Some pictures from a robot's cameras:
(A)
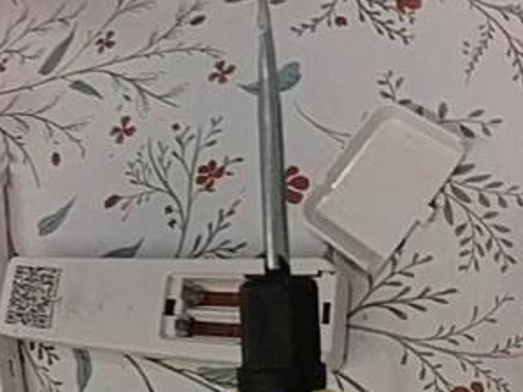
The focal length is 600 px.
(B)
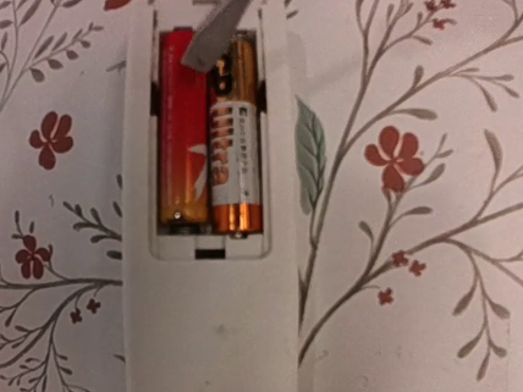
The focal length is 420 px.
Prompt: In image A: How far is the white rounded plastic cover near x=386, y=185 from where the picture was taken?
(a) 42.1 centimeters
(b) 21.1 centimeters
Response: b

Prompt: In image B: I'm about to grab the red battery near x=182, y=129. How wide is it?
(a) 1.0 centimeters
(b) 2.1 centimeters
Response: a

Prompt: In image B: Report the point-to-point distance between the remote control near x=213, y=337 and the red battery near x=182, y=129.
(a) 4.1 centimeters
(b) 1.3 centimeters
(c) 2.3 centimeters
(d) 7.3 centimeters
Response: a

